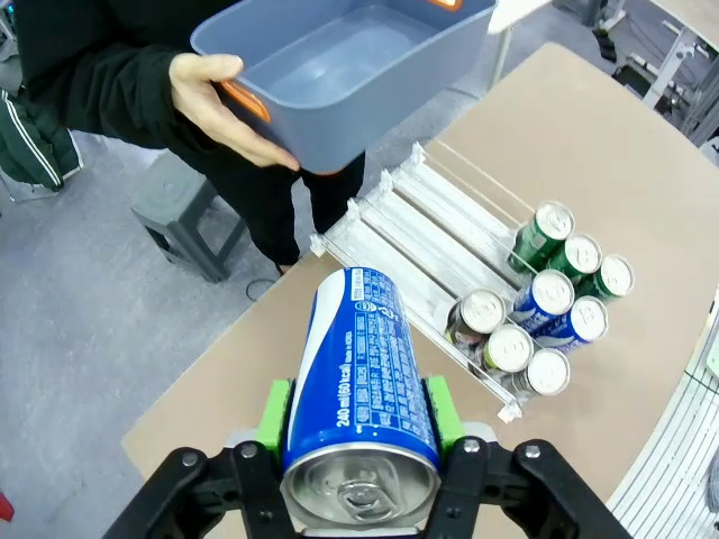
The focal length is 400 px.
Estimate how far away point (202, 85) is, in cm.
32.8
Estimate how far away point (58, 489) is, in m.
1.21
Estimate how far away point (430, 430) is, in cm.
11.5
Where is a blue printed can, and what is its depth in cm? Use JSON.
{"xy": [361, 455], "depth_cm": 9.8}
